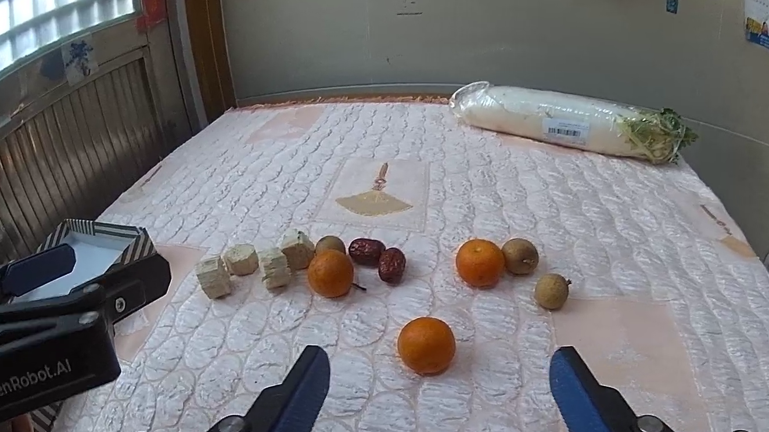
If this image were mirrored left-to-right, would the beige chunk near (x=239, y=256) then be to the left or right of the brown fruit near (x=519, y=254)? right
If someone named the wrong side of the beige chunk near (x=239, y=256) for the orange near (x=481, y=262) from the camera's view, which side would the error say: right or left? left
